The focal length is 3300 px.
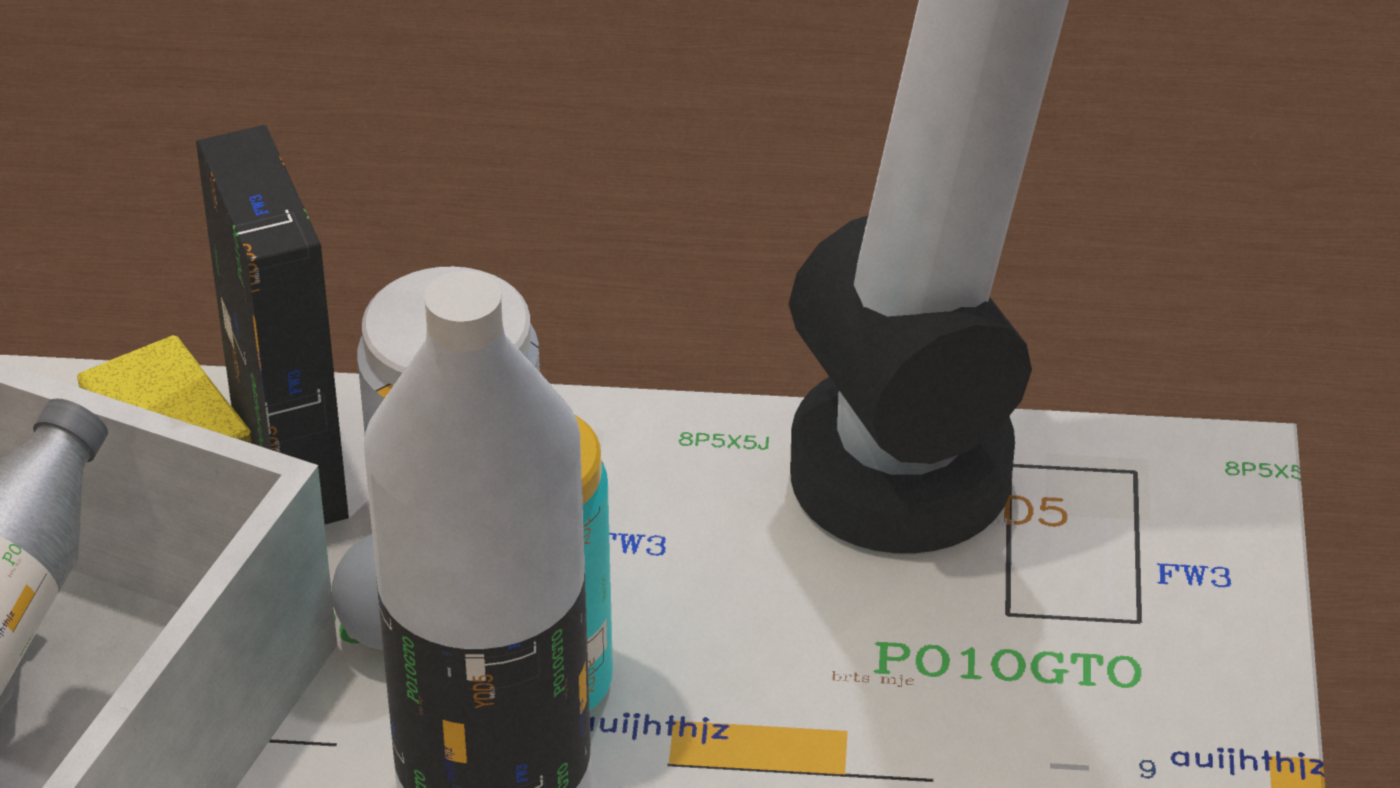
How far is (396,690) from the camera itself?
4.634 feet

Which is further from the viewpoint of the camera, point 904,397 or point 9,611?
point 904,397

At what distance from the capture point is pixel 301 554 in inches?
59.25

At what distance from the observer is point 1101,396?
2.591m

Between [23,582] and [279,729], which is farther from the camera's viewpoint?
[279,729]

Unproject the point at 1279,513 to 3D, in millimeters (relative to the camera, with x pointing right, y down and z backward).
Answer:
(288, 59, -1640)

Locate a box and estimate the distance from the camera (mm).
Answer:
[272, 306], 1528 mm

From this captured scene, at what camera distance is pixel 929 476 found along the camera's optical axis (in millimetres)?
1610

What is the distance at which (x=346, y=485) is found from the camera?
1654 millimetres

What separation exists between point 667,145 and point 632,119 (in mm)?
47

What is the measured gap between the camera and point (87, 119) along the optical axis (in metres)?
2.844

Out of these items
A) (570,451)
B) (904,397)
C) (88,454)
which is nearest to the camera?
(570,451)

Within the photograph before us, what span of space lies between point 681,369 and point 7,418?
110.9 cm

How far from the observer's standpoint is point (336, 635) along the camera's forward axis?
157.1 cm

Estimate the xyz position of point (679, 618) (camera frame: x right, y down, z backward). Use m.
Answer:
(-0.010, 0.108, -1.588)

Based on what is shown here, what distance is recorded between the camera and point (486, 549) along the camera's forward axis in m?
1.325

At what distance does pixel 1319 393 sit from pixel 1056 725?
1.113 metres

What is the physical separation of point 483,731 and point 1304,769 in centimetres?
39.0
